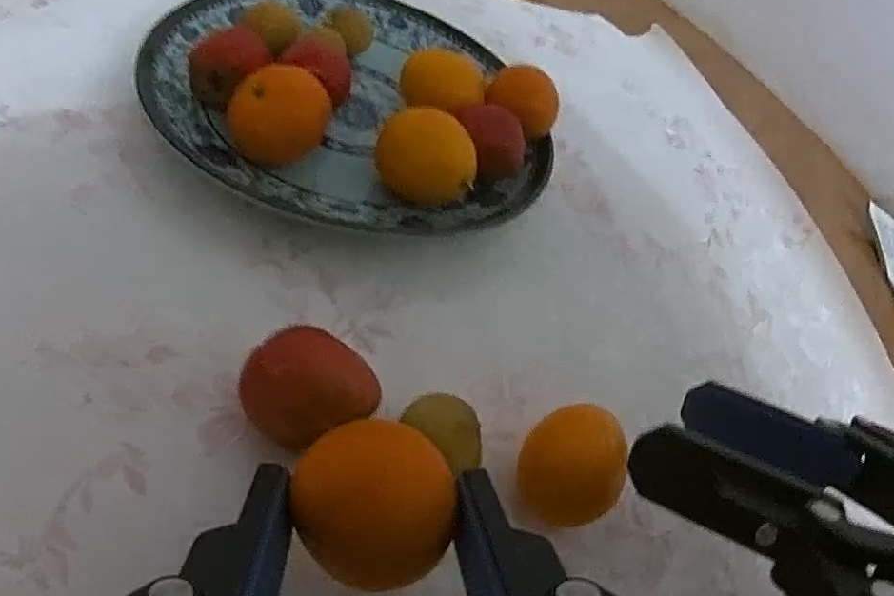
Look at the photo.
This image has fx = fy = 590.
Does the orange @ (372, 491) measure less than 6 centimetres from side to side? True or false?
True
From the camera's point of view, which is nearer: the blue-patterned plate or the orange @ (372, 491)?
The orange
